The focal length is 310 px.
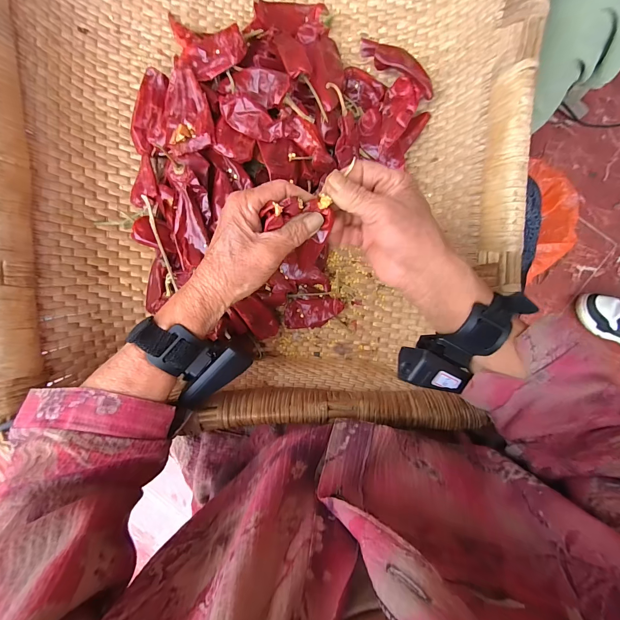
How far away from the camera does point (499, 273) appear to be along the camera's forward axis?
0.313 meters

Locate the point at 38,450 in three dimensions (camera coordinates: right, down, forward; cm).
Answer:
(-18.5, 9.6, 21.4)

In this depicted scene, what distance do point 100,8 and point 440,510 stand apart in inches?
22.66

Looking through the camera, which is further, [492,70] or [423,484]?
[492,70]

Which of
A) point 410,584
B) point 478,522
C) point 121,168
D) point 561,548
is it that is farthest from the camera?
point 121,168

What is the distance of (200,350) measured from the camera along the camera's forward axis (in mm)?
265

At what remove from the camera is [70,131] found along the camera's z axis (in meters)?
0.332

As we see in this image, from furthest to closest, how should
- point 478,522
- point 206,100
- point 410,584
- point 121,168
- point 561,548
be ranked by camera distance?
point 121,168
point 206,100
point 478,522
point 561,548
point 410,584

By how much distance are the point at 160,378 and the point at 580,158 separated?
1.111m

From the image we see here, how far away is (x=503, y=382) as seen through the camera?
0.248 metres

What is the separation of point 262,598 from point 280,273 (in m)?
0.288

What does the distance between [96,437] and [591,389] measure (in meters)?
0.365

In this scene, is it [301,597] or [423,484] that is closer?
[301,597]

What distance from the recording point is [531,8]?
0.974 feet

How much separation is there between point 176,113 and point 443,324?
1.095ft

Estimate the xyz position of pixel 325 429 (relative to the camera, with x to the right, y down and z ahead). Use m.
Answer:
(0.012, 0.094, 0.245)

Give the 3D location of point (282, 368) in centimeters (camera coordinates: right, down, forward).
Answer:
(-3.3, 7.0, 37.0)

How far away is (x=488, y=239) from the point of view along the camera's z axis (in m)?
0.321

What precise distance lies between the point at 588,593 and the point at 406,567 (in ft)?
0.340

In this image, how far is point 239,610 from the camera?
0.455ft

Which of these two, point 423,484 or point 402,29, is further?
point 402,29

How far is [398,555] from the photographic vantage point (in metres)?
0.145

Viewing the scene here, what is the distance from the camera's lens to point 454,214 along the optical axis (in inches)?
14.17
